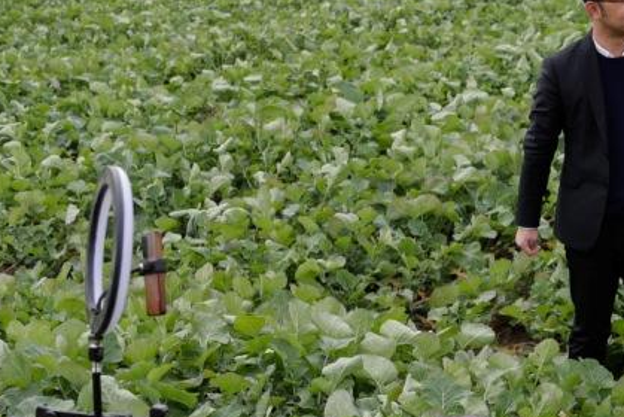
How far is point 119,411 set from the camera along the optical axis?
335cm

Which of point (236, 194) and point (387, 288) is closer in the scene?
point (387, 288)

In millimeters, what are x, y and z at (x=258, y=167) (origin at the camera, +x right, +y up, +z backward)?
(-360, 277, -7903)

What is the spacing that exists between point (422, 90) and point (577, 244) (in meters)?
5.55

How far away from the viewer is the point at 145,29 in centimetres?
1422

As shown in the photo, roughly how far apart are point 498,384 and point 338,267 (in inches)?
90.4

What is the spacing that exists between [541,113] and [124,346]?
1.76m

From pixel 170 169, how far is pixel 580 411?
4614 mm

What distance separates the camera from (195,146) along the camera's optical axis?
833cm

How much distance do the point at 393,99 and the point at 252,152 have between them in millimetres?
1377

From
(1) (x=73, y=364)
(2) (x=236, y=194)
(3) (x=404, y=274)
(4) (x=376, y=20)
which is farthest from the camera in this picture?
(4) (x=376, y=20)

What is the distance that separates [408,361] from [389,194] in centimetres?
300

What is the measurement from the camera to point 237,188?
7804 mm

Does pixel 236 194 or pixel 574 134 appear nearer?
pixel 574 134

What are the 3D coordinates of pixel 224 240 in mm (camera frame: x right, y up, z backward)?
(-490, -184, -6490)

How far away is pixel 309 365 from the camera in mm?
3869

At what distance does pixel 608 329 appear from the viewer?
15.1 ft

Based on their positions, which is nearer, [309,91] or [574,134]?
[574,134]

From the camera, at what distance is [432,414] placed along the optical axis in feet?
10.5

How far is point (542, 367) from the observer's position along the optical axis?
3964 mm

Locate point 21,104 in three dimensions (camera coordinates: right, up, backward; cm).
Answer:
(-248, 88, -1015)

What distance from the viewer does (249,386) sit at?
3780mm

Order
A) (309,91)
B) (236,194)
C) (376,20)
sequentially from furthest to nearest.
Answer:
(376,20) → (309,91) → (236,194)
